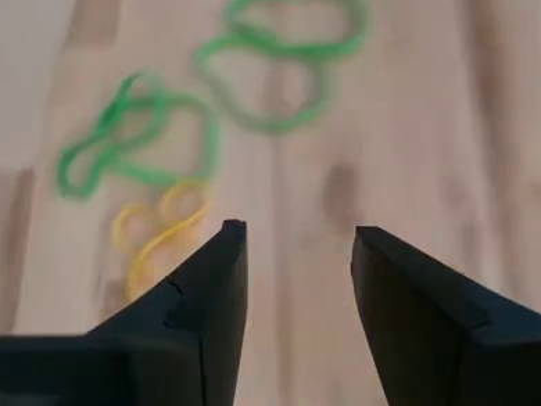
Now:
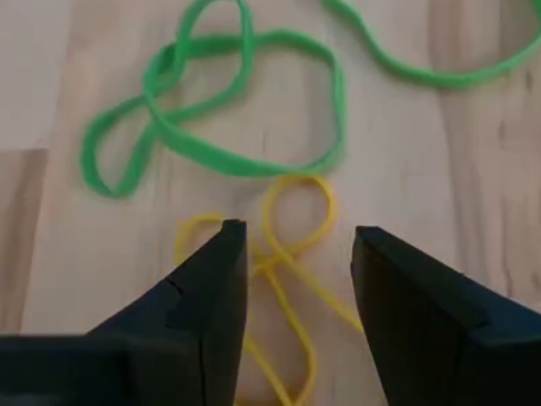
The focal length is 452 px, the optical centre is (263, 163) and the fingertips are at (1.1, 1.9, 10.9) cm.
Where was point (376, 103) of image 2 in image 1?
[233, 139]
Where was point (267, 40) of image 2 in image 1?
[173, 101]
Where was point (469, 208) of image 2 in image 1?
[281, 200]
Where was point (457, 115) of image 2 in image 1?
[276, 146]
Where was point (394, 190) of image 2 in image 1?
[242, 191]
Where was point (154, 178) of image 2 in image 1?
[103, 187]
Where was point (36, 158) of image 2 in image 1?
[27, 176]
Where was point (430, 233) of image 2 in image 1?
[260, 215]
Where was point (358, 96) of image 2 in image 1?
[224, 135]
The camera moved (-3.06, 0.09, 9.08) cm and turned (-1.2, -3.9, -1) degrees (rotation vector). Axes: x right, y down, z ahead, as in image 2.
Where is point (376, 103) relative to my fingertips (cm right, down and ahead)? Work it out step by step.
Match in image 1: (233, 139)
Lens distortion: small
With the camera's turn undone = (233, 139) rotated by (1.2, 3.9, 1) degrees = (264, 129)
Shift in x = 264 − 376 = -112 px
Pixels from centre = 264 − 263 = 1 px
Depth = (focal length × move right − pixels from centre × move ahead) / shift = (452 × (-3.06) − 1 × 9.08) / (-112) = (-1383.12 − 9.08) / (-112) = -1392.2 / (-112) = 12.4 cm
Right of the camera = (x − centre x) × depth / focal length = (376 − 263) × 12.4 / 452 = 3.1 cm
Down from the camera = (y − centre y) × depth / focal length = (103 − 163) × 12.4 / 452 = -1.6 cm
Offset = (right, down, depth) − fingertips = (3.1, -1.6, 12.4) − (1.1, 1.9, 10.9) = (2.0, -3.5, 1.5) cm
Between the fingers? no
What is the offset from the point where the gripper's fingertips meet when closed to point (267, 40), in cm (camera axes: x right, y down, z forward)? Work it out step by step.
Match in image 1: (173, 101)
Lens distortion: small
With the camera's turn undone = (173, 101) rotated by (1.2, 3.9, 1) degrees = (206, 91)
Shift in x = 206 − 267 = -61 px
Pixels from centre = 206 − 263 = -57 px
Depth = (focal length × move right − pixels from centre × move ahead) / shift = (452 × (-3.06) − (-57) × 9.08) / (-61) = (-1383.12 − (-517.56)) / (-61) = -865.56 / (-61) = 14.2 cm
Right of the camera = (x − centre x) × depth / focal length = (267 − 263) × 14.2 / 452 = 0.1 cm
Down from the camera = (y − centre y) × depth / focal length = (40 − 163) × 14.2 / 452 = -3.9 cm
Offset = (right, down, depth) − fingertips = (0.1, -3.9, 14.2) − (1.1, 1.9, 10.9) = (-1.0, -5.8, 3.3) cm
Between the fingers? no
